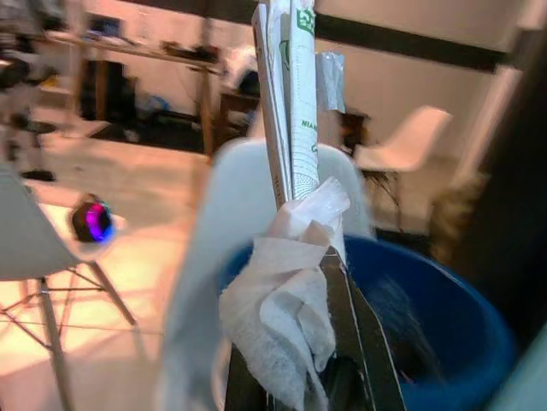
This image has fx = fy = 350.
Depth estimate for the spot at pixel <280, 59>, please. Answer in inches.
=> 5.3 inches
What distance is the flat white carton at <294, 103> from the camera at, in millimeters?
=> 129 millimeters
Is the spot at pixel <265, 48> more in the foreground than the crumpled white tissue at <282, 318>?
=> no
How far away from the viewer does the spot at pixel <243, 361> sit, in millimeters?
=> 66 millimeters
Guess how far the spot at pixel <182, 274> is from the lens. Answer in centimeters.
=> 57.6 centimeters
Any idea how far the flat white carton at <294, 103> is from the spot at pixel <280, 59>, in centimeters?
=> 2.0 centimeters
